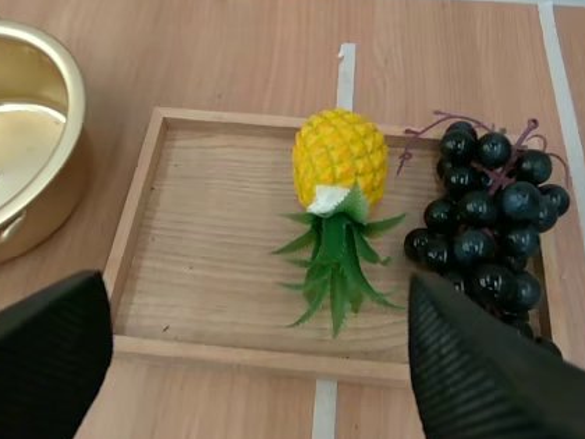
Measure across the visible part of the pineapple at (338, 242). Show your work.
Actual size ≈ 11.8 cm
Edge pixels: (332, 322), (348, 112)
Size in pixels = sqrt((348 - 332)^2 + (322 - 112)^2) = 211 px
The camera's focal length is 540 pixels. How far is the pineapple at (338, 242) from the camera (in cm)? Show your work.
Depth = focal length * actual size / size in pixels = 540 * 11.8 / 211 = 30.2 cm
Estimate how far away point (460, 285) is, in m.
0.28
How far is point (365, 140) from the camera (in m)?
0.31
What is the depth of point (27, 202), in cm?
28.4
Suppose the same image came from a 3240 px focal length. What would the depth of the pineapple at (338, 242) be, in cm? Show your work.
Depth = focal length * actual size / size in pixels = 3240 * 11.8 / 211 = 181.2 cm
